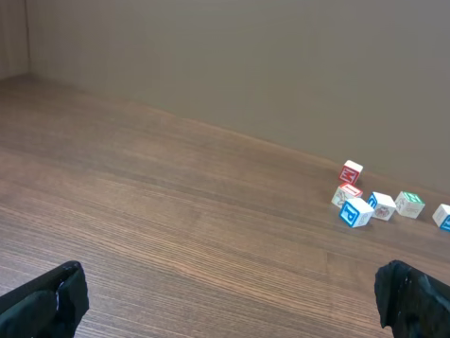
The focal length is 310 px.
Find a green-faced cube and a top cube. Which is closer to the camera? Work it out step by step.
Green-faced cube: pixel (409, 204), depth ~ 49.6 cm
Top cube: pixel (353, 168), depth ~ 54.9 cm
Compare the depths: 49.6 < 54.9
Closer to the camera: green-faced cube
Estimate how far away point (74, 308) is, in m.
0.088
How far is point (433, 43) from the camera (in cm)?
51.1
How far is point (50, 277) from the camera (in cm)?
7.9
